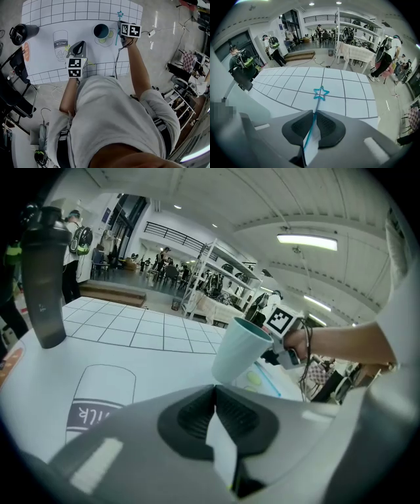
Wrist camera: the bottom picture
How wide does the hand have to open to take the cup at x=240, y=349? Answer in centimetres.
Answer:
6.5 cm.
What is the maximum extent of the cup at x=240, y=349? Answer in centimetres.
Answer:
13.1 cm.
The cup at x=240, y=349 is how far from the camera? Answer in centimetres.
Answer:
14.2 cm.
